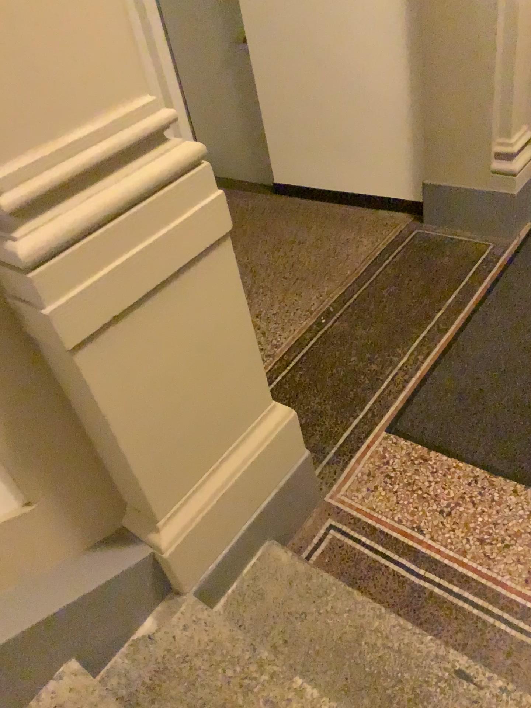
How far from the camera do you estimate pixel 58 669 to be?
1423 mm

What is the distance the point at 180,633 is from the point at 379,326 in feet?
5.77

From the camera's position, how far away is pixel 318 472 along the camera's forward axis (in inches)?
88.5

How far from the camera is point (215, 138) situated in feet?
14.8

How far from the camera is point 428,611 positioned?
178 cm

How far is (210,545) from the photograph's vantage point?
176 cm

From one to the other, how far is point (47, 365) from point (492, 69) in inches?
101

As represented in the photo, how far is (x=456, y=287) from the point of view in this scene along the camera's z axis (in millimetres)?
3020

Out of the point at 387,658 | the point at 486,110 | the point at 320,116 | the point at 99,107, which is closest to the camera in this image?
the point at 99,107

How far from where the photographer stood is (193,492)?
1.68 metres

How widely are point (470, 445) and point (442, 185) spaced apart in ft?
5.69

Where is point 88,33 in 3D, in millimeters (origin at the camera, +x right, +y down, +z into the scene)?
(-334, -595, 1117)

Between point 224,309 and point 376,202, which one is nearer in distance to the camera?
point 224,309

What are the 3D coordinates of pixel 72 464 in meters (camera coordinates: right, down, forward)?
(-0.49, 0.30, 1.50)

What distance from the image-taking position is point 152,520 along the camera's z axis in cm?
160

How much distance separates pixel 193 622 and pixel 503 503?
1.12 meters

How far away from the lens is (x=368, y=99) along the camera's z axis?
3.39 m

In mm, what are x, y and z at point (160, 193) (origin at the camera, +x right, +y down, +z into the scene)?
(-227, -335, 1288)

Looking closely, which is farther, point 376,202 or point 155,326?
point 376,202

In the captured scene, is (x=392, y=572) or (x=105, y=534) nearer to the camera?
(x=105, y=534)

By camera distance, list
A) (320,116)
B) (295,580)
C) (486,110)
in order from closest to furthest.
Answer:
(295,580)
(486,110)
(320,116)

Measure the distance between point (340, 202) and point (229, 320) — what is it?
2.62 m

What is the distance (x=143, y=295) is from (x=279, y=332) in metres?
1.72
